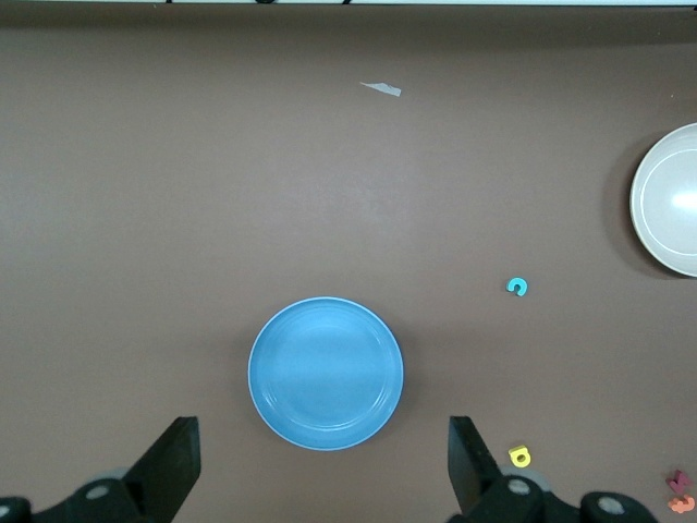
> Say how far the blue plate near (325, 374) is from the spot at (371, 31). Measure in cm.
Roughly 45.3 centimeters.
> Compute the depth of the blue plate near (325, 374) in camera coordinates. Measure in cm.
About 55.4 centimeters from the camera.
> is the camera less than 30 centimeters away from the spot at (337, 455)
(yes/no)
No.
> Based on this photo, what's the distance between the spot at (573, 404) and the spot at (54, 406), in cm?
About 69.6 centimeters apart.
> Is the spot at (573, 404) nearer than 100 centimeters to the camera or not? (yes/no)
Yes.
